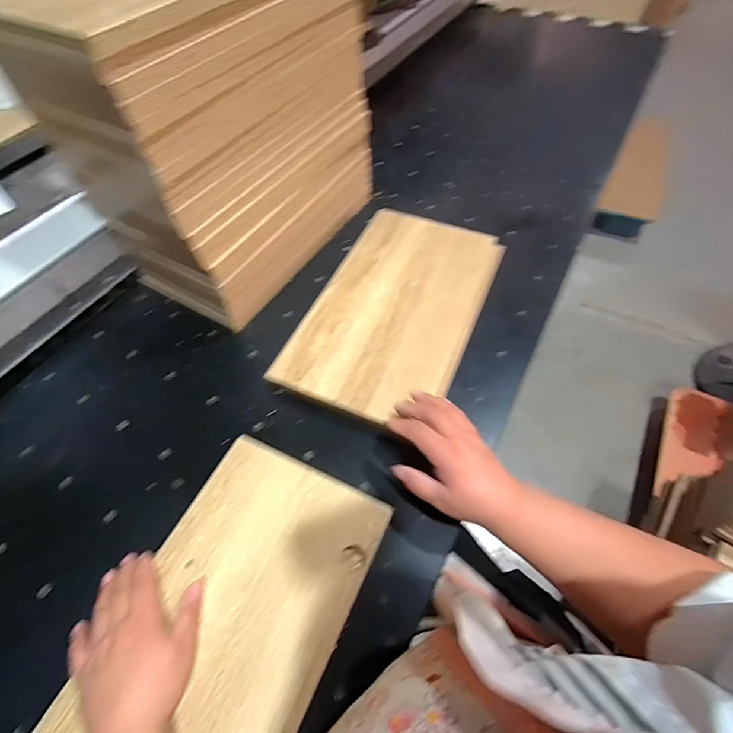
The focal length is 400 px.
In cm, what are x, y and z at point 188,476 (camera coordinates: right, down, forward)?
(-20.8, 12.9, 46.9)

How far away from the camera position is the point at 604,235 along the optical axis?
6.704 feet

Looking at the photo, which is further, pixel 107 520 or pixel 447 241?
pixel 447 241

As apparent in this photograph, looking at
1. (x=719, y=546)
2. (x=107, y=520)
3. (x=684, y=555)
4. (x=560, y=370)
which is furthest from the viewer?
(x=560, y=370)

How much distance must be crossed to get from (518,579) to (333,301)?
41.5cm

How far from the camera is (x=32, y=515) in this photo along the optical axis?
450mm

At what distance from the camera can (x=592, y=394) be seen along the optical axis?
150.6cm

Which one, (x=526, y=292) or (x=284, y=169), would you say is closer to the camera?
(x=284, y=169)

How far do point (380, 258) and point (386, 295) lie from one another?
7.2 centimetres

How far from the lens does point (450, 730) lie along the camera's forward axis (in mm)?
198

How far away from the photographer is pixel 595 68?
4.091 ft

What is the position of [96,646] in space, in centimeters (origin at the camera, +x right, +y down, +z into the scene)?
(-23.0, 23.9, 34.3)

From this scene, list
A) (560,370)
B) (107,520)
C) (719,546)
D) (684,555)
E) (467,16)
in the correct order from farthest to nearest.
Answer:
(560,370)
(467,16)
(719,546)
(107,520)
(684,555)

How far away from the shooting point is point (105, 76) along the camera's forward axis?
31.3cm

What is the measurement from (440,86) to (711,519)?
1.086m

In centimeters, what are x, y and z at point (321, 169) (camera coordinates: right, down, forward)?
(-6.7, -29.4, 60.0)

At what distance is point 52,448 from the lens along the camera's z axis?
0.495 metres

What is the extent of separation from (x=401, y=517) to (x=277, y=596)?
144 millimetres

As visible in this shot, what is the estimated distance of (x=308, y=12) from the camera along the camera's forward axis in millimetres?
466

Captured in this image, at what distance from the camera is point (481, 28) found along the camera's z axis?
1.164 m

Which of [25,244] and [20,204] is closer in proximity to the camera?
[25,244]

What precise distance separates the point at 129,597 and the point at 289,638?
0.501 ft

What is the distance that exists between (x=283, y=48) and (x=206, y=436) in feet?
1.525
